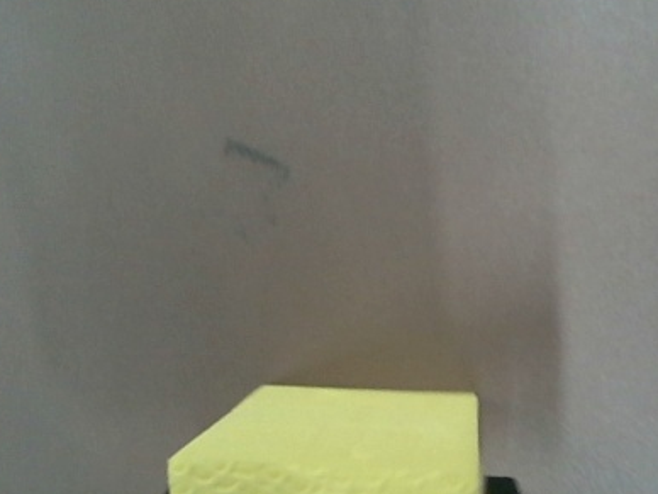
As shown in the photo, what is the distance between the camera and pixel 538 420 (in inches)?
6.64

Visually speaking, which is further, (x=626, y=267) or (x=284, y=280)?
(x=284, y=280)

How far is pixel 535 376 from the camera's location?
6.63 inches

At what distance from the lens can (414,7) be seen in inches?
6.79

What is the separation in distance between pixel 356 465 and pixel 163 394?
84mm

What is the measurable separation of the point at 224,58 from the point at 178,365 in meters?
0.09

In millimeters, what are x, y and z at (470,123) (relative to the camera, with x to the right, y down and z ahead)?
(37, -32, 170)

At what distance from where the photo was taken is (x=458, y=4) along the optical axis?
17.0 centimetres

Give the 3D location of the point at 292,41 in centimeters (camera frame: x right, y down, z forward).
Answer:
(-0.9, -5.5, 18.0)

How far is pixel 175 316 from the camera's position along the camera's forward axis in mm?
190

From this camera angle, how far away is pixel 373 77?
0.576 ft

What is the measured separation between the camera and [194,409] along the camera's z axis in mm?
190

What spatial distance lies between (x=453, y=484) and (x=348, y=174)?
0.287 ft

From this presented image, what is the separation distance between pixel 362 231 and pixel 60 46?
0.10 m

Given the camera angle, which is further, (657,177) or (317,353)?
(317,353)

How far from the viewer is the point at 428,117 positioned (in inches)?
6.80

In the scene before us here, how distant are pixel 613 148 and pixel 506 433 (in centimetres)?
8.0

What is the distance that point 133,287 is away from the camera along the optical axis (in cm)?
19.3

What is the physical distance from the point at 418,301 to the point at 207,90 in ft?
0.27

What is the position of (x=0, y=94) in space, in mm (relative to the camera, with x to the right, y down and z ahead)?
(-94, -44, 200)
